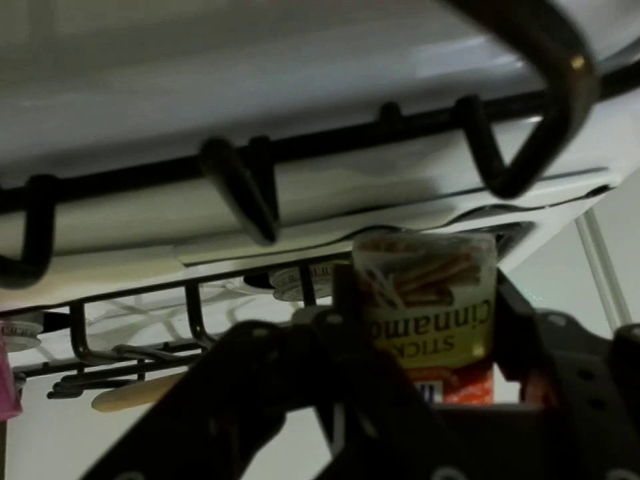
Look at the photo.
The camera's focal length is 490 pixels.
[request] Length of the straight line joining the bottle at x=427, y=313 and the spot at pixel x=79, y=318? Measure in millimetres. Use a full sentence.
[reply] Measured in 3D, the distance from the bottle at x=427, y=313 to the spot at pixel x=79, y=318 is 177 mm.
[request] What's the distance to the spot at pixel x=79, y=318 from the camera position? Measure in millimetres. Use a full sentence.
[reply] The scene depth at the spot at pixel x=79, y=318 is 240 mm.
[request] Of the spot at pixel x=279, y=289 and the spot at pixel x=55, y=404, which one is farther from the camera? Use a full sentence.
[reply] Seen from the camera, of the spot at pixel x=55, y=404 and the spot at pixel x=279, y=289 the further one is the spot at pixel x=55, y=404.
